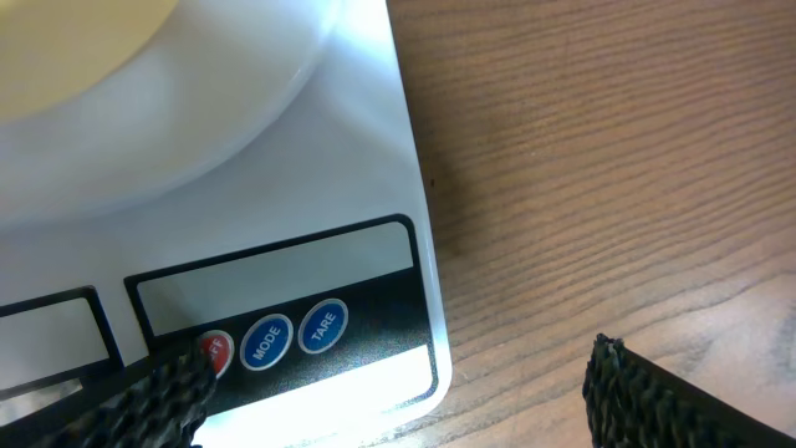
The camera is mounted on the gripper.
(1) Which half of the photo could you skip when looking for the part of the scale at column 269, row 261, left or right?
Solution: right
(2) A hand reaching in from which edge of the photo is more likely to knock the scale at column 269, row 261, right or left?
Solution: left
